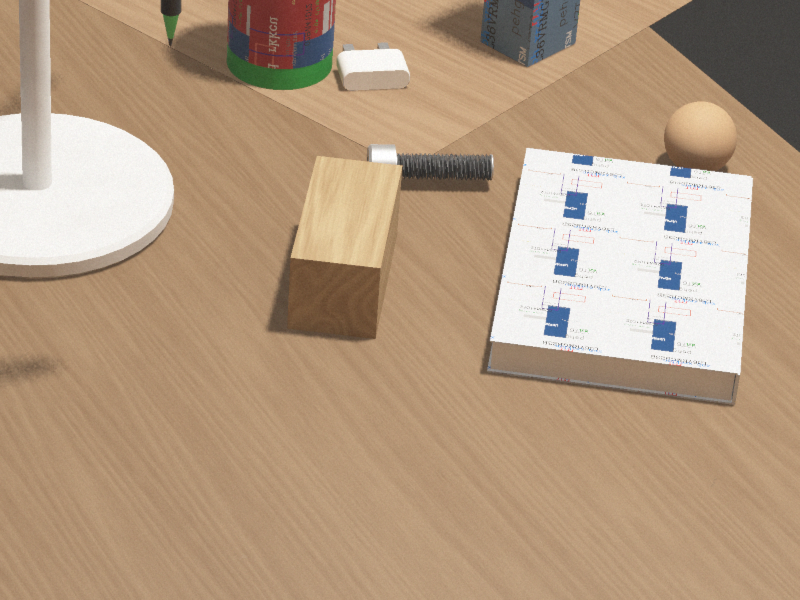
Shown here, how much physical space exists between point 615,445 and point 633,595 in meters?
0.12

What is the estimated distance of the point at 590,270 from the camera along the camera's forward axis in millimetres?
1524

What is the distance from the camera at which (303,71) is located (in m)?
1.69

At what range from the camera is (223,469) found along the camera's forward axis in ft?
4.59

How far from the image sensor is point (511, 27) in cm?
173.0

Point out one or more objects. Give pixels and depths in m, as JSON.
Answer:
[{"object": "book", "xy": [625, 277], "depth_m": 1.520}, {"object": "ball", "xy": [700, 137], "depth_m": 1.619}]

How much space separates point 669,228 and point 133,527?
37.8 cm

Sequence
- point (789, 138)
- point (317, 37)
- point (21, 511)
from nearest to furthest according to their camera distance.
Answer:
1. point (21, 511)
2. point (317, 37)
3. point (789, 138)

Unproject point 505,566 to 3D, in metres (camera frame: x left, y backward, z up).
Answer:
(-0.051, -1.351, -0.129)

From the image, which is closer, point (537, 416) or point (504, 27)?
point (537, 416)

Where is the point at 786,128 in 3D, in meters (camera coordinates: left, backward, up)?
(-0.407, -2.937, 0.181)

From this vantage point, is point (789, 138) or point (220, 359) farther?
point (789, 138)

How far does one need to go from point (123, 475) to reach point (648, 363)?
28.3 centimetres

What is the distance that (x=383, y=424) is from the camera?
1436 millimetres

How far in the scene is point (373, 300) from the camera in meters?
1.48

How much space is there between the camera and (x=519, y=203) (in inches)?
61.93

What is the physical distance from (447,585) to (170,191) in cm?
34.6

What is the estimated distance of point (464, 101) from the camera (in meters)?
1.70
